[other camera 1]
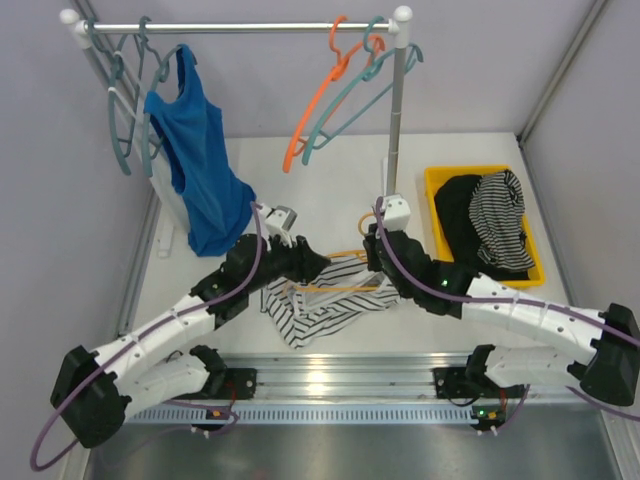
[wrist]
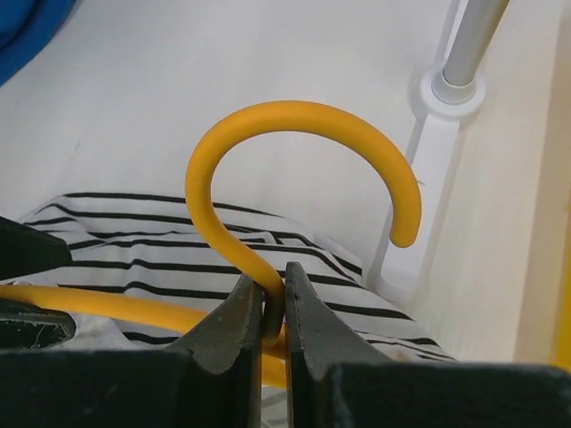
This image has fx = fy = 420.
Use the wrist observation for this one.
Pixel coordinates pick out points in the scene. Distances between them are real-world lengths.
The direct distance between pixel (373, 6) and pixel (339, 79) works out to 4 inches.
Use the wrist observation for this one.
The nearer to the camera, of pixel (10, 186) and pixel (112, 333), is pixel (112, 333).
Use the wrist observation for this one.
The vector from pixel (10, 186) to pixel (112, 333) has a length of 8 inches.
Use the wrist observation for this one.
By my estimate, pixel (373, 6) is 16 inches from the camera.
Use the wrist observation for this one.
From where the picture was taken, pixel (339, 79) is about 15 inches away.
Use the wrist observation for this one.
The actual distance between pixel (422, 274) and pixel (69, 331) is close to 10 inches.
